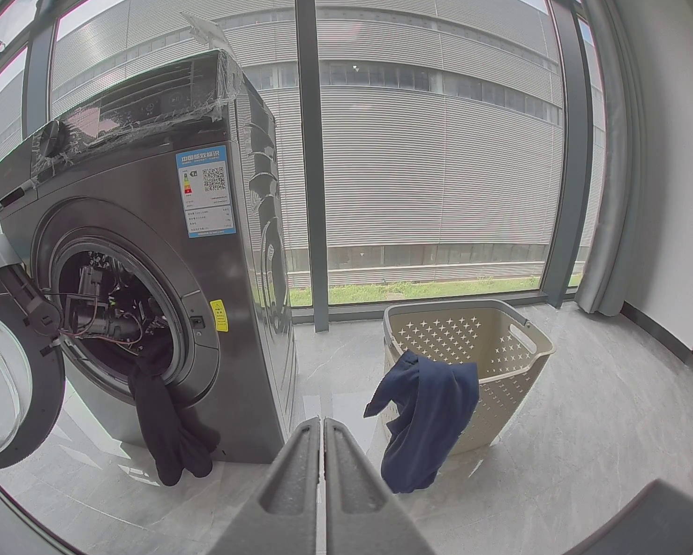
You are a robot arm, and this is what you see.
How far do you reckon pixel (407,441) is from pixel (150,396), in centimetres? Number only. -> 50.7
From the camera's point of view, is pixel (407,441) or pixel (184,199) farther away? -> pixel (407,441)
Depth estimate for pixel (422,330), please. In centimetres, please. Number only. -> 67.5
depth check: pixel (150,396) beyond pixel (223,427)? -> no
